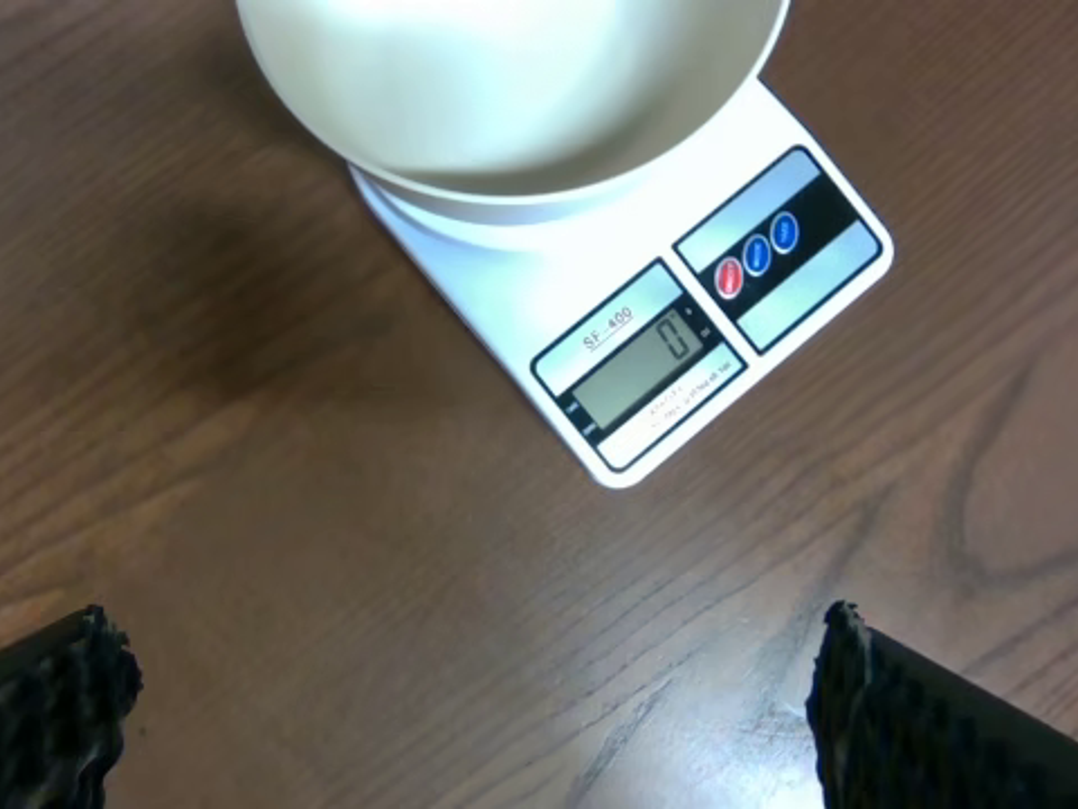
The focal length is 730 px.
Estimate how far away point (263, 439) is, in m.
0.30
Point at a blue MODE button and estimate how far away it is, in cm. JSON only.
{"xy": [782, 225], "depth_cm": 28.9}
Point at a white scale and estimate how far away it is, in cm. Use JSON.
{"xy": [638, 304], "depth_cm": 28.6}
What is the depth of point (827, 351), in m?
0.30
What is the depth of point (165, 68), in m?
0.33
